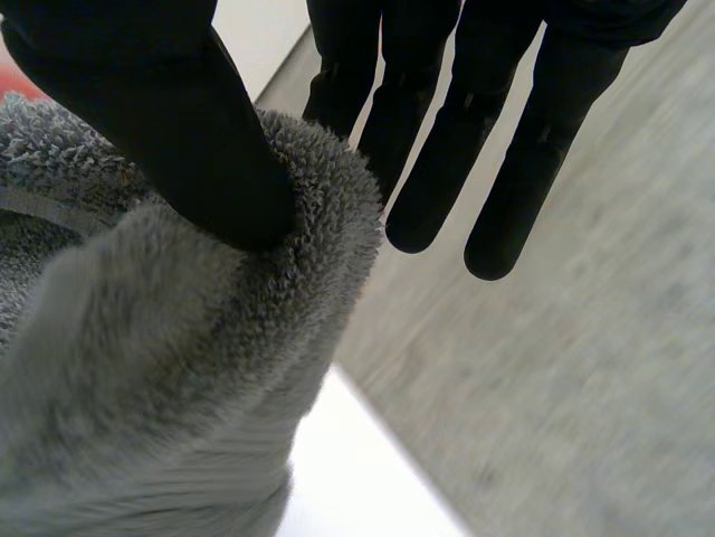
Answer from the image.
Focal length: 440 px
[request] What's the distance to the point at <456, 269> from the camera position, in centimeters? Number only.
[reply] 64.3
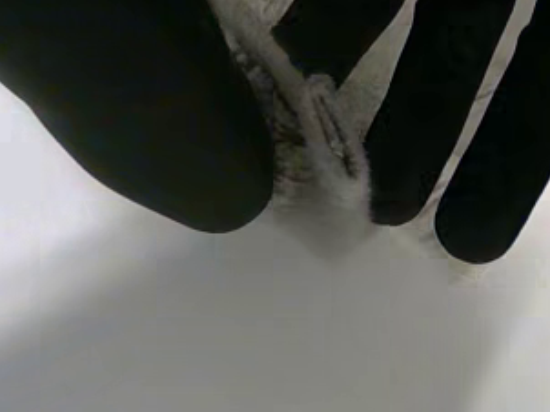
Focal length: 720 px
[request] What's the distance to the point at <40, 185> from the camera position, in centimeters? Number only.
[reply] 18.3
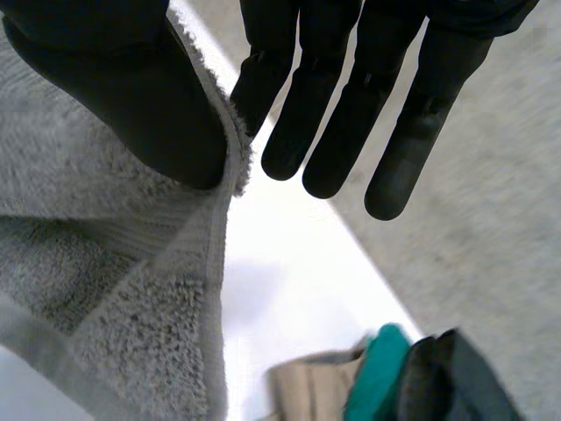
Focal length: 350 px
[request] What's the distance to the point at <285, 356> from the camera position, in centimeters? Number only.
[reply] 35.0
